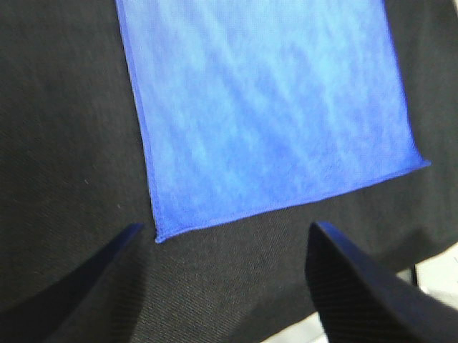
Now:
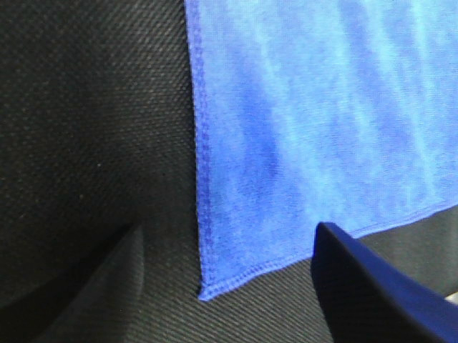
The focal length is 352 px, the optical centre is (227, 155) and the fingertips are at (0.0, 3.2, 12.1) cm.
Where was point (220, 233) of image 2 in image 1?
[164, 204]
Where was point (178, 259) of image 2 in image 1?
[142, 223]
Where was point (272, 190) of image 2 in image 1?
[195, 180]
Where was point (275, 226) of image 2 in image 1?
[200, 201]
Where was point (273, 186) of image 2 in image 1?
[195, 178]
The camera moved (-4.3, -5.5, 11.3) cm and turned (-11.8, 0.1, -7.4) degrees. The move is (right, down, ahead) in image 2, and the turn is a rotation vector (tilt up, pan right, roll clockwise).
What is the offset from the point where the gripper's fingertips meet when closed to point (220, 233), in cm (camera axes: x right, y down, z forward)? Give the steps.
In image 1: (164, 204)
Lens distortion: small
With the camera's turn undone = (164, 204) rotated by (11.8, -0.1, 7.4) degrees = (163, 123)
Shift in y = 123 - 233 = -110 px
Pixels from centre = 123 - 155 = -32 px
Depth = (focal length · move down - pixels from centre · move ahead) / shift = (352 · (-5.5) - (-32) · 11.3) / (-110) = (-1936 - (-361.6)) / (-110) = -1574.4 / (-110) = 14.3 cm
Right of the camera = (x - centre x) · depth / focal length = (220 - 227) · 14.3 / 352 = -0.3 cm
Down from the camera = (y - centre y) · depth / focal length = (233 - 155) · 14.3 / 352 = 3.2 cm
From the fingertips = (right, down, depth) - fingertips = (-0.3, 3.2, 14.3) - (0.0, 3.2, 12.1) = (-0.3, 0.0, 2.2) cm
Would closing now pinch that exact spot? no
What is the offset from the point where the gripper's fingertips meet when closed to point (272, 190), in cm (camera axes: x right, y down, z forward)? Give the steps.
In image 1: (195, 180)
Lens distortion: small
With the camera's turn undone = (195, 180) rotated by (11.8, -0.1, 7.4) degrees = (196, 103)
Shift in y = 103 - 190 = -87 px
Pixels from centre = 103 - 155 = -52 px
Depth = (focal length · move down - pixels from centre · move ahead) / shift = (352 · (-5.5) - (-52) · 11.3) / (-87) = (-1936 - (-587.6)) / (-87) = -1348.4 / (-87) = 15.5 cm
Right of the camera = (x - centre x) · depth / focal length = (272 - 227) · 15.5 / 352 = 2.0 cm
Down from the camera = (y - centre y) · depth / focal length = (190 - 155) · 15.5 / 352 = 1.5 cm
From the fingertips = (right, down, depth) - fingertips = (2.0, 1.5, 15.5) - (0.0, 3.2, 12.1) = (2.0, -1.7, 3.4) cm
Would closing now pinch that exact spot? no
